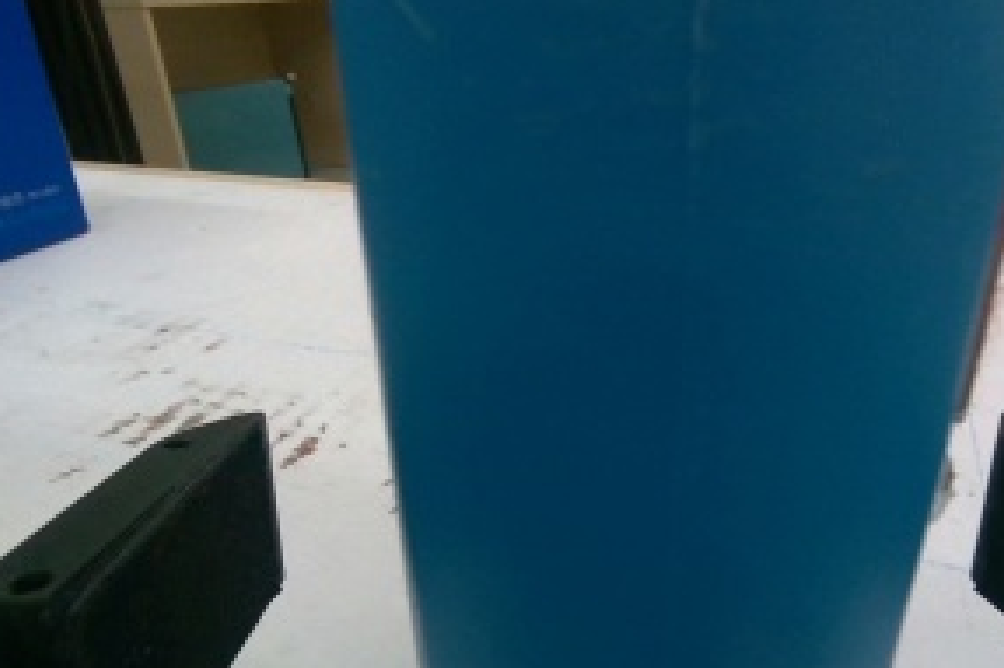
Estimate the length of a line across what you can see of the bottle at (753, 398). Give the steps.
True size ≈ 3.7 cm
Opposite edges: (386, 398), (960, 398)
Apparent size = 960 - 386 = 574 px
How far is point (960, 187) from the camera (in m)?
0.041
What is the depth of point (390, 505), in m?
0.207
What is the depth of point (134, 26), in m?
2.175
